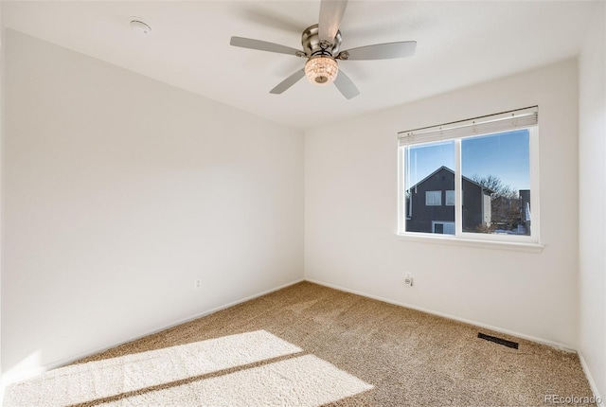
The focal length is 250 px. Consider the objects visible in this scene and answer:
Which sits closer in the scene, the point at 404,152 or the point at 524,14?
the point at 524,14

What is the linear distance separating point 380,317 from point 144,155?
287 cm

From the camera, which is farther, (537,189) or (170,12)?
(537,189)

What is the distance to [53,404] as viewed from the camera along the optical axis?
156 cm

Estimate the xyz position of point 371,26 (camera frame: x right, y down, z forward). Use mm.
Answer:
(456, -1179, 1672)

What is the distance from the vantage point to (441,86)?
2.53m

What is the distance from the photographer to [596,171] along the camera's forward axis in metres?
1.64

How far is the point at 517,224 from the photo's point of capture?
2.39 m

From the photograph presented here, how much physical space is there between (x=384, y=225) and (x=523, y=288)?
1.39 metres

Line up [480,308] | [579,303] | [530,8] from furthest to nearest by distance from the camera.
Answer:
[480,308] → [579,303] → [530,8]

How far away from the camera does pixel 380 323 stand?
8.50ft

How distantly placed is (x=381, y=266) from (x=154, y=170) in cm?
276

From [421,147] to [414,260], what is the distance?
135 cm

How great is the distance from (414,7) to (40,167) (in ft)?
9.05

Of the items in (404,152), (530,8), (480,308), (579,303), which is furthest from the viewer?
(404,152)

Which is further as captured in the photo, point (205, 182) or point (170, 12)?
point (205, 182)

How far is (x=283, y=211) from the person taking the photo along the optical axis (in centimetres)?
371

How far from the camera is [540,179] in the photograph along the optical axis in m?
2.20

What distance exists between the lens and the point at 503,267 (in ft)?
7.74

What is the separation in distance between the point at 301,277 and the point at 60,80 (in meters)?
3.49

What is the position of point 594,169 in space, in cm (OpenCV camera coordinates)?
(194, -22, 168)

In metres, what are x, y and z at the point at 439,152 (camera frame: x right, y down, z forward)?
(1.56, -0.58, 2.88)

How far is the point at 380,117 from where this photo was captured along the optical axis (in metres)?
3.17
